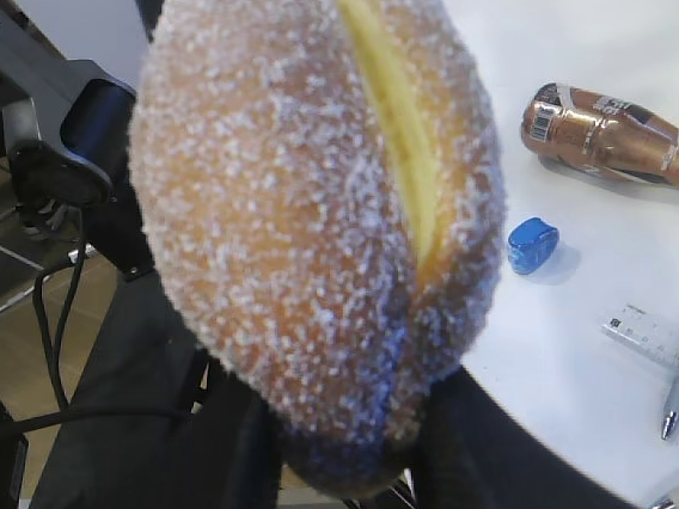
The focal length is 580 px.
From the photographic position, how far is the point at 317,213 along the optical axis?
80mm

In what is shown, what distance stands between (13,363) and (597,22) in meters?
1.996

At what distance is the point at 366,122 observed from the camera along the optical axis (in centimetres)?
8.2

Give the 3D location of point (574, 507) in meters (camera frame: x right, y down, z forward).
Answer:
(0.025, 0.027, 0.064)

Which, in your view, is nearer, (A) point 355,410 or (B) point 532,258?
(A) point 355,410

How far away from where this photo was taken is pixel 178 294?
0.087 meters

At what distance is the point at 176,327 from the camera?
54.5 centimetres

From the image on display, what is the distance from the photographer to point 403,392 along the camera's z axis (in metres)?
0.091

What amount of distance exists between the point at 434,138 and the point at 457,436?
0.042 meters

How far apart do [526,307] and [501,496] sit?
0.380 meters

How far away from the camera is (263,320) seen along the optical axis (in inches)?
3.24

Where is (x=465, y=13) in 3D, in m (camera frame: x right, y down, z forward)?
(0.142, -0.271, 0.648)

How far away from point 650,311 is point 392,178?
1.222 ft

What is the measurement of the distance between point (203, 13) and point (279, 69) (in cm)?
1.6

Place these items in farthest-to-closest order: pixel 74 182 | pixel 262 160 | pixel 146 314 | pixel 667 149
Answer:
pixel 146 314
pixel 74 182
pixel 667 149
pixel 262 160

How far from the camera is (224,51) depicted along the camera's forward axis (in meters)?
0.083

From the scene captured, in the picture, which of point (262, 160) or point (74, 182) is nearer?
point (262, 160)

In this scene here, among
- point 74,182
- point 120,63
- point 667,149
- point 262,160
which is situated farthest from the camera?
point 120,63

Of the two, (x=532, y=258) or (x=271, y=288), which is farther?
(x=532, y=258)

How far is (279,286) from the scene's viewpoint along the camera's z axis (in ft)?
0.265

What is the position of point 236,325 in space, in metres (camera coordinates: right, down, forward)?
(-0.015, 0.010, 0.084)

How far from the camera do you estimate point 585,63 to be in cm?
53.8

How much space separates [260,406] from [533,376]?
345 mm
